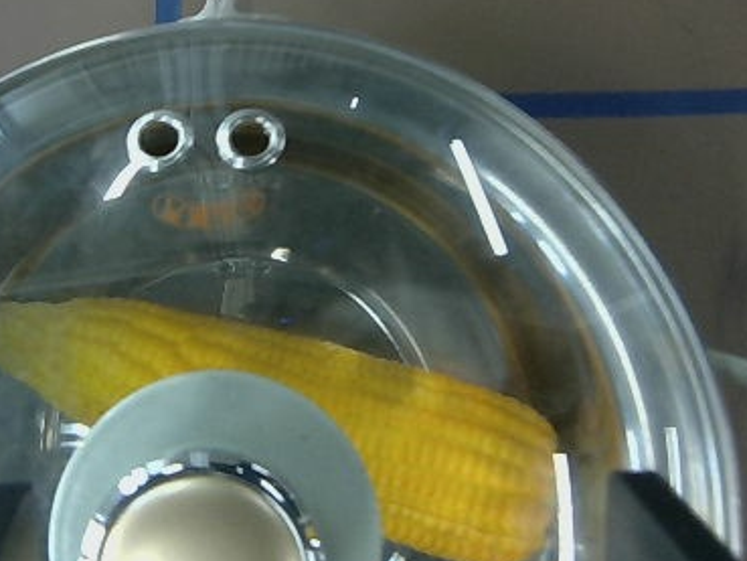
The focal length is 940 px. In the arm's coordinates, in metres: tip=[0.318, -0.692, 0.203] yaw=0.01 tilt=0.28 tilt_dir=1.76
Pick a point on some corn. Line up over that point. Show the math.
Corn: pixel (456, 454)
Where the gripper would land: (313, 477)
Gap right in the image ≈ 0.041 m
Gap up in the image ≈ -0.008 m (measured in the arm's xy plane; from this camera angle, the point appears above the landing spot)
Image right, in the arm's axes = (cos(yaw), sin(yaw)) = (cos(0.01), sin(0.01)) = (1.000, 0.010)
Image up, in the arm's axes = (-sin(yaw), cos(yaw)) = (-0.010, 1.000)
Move = gap right · image right + gap up · image up = 0.041 · (1.000, 0.010) + (-0.008) · (-0.010, 1.000) = (0.041, -0.008) m
New position = tip + move = (0.318, -0.692) + (0.041, -0.008) = (0.359, -0.700) m
Length of the move = √(0.041² + (-0.008)²) = 0.042 m
Lined up before the move (within 0.02 m)? 0.042 ≥ 0.02, so no
